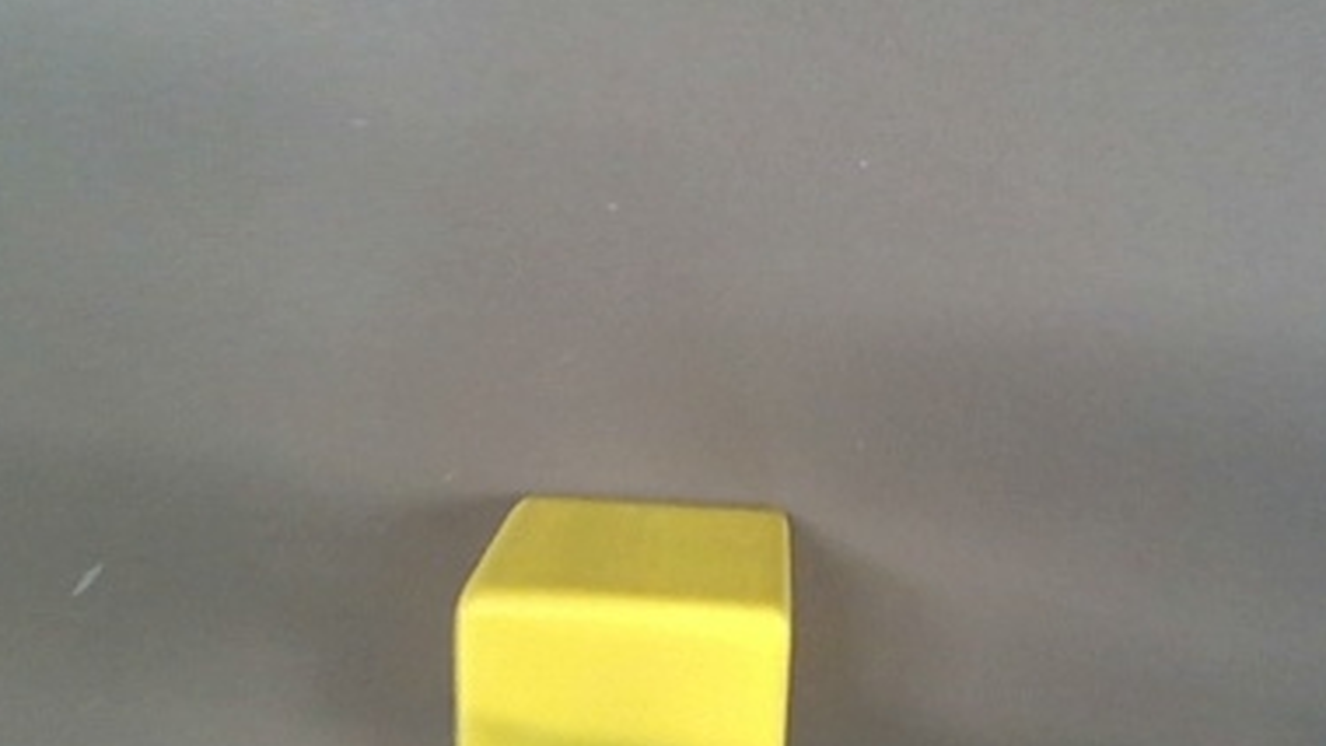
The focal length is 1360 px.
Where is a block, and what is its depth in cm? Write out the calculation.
Pixel: (624, 702)
Edge pixels: (453, 693), (789, 709)
Size in pixels = √((789 - 453)² + (709 - 693)²) = 336 px
Actual size ≈ 4.9 cm
Depth = focal length · actual size / size in pixels = 1360 · 4.9 / 336 = 19.8 cm
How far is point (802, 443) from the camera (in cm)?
24.3
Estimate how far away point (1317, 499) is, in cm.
24.4
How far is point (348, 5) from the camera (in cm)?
22.7
